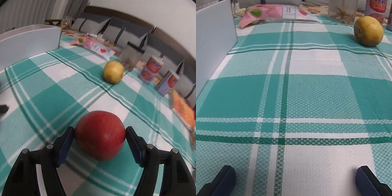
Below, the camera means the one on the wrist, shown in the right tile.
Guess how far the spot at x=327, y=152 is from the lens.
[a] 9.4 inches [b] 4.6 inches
[b] 4.6 inches

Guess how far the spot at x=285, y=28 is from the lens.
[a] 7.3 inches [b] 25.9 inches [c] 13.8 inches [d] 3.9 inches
[c] 13.8 inches

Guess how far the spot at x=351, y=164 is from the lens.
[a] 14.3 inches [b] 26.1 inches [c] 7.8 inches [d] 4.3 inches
[d] 4.3 inches

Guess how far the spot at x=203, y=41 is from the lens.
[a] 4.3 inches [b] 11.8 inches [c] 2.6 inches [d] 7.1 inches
[d] 7.1 inches

